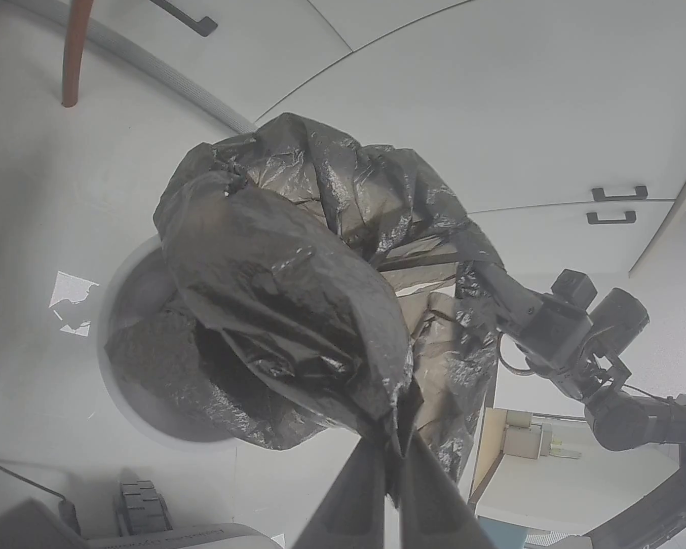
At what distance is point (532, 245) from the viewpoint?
55.4 cm

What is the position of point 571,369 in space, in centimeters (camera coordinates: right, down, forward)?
(21.2, 8.8, 17.9)

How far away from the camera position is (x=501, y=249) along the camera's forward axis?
624 mm

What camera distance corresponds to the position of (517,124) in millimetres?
280

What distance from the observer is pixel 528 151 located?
312 mm

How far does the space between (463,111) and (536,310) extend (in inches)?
10.69

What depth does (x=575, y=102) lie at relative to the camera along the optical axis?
20.9 centimetres

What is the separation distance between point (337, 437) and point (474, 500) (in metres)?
2.27

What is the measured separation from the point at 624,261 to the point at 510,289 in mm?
675

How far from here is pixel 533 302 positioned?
0.614 feet

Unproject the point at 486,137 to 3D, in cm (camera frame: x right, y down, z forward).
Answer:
(19.9, -20.3, 32.1)

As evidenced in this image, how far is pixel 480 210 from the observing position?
1.623ft

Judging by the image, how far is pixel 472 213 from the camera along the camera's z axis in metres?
0.52

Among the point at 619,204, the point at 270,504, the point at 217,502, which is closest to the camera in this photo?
the point at 619,204

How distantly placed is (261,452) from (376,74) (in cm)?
68.9

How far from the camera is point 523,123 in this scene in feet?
0.90

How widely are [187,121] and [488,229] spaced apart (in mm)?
663

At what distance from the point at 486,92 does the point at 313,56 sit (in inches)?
8.40

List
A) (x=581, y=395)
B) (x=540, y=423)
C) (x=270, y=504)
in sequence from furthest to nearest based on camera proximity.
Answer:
1. (x=540, y=423)
2. (x=270, y=504)
3. (x=581, y=395)

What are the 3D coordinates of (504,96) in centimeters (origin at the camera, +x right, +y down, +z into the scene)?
(18.6, -22.5, 24.9)

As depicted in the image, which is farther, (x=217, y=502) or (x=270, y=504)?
(x=270, y=504)

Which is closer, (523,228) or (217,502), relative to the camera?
(217,502)
